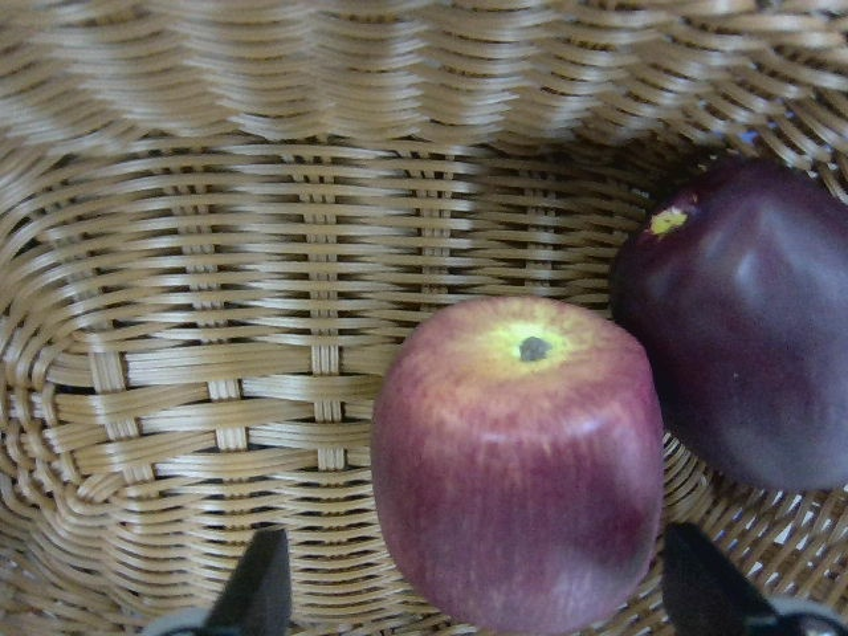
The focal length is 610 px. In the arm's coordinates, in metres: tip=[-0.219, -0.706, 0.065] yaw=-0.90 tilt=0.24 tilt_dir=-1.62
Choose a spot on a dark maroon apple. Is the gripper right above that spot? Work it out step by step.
Dark maroon apple: at (729, 285)
Where the gripper would land: (473, 544)
Gap right in the picture ~ 0.064 m
Gap up in the picture ~ 0.065 m
Picture right, in the arm's axes = (cos(yaw), sin(yaw)) = (cos(-0.90), sin(-0.90)) = (0.622, -0.783)
Picture up, in the arm's axes = (-sin(yaw), cos(yaw)) = (0.783, 0.622)
Move = gap right * picture right + gap up * picture up = 0.064 * (0.622, -0.783) + 0.065 * (0.783, 0.622) = (0.091, -0.010) m
Goal = tip + move = (-0.219, -0.706) + (0.091, -0.010) = (-0.128, -0.716) m
Length of the move = sqrt(0.091**2 + (-0.010)**2) = 0.092 m
Lined up (within 0.02 m)? 0.092 >= 0.02, so no
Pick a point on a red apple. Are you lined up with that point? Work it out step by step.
Red apple: at (517, 437)
Where the gripper would land: (473, 544)
Gap right in the picture ~ 0.004 m
Gap up in the picture ~ 0.039 m
Picture right, in the arm's axes = (cos(yaw), sin(yaw)) = (cos(-0.90), sin(-0.90)) = (0.622, -0.783)
Picture up, in the arm's axes = (-sin(yaw), cos(yaw)) = (0.783, 0.622)
Move = gap right * picture right + gap up * picture up = 0.004 * (0.622, -0.783) + 0.039 * (0.783, 0.622) = (0.033, 0.021) m
Goal = tip + move = (-0.219, -0.706) + (0.033, 0.021) = (-0.186, -0.685) m
Length of the move = sqrt(0.033**2 + 0.021**2) = 0.039 m
Lined up (within 0.02 m)? 0.039 >= 0.02, so no
